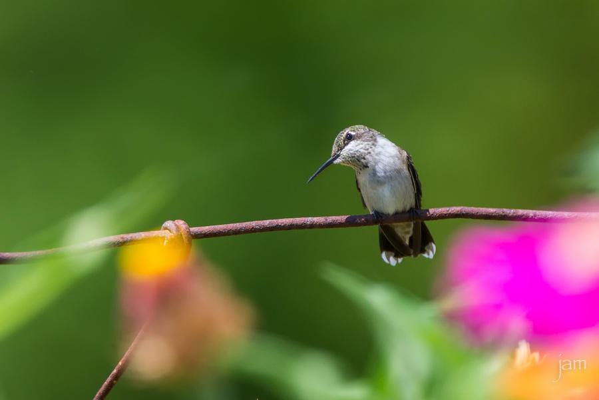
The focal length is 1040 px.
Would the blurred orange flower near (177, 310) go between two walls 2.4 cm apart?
no
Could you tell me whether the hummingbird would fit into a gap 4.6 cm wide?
yes
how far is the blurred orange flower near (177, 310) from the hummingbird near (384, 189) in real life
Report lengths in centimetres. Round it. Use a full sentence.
As the crow flies, the hummingbird near (384, 189) to the blurred orange flower near (177, 310) is 20 cm.
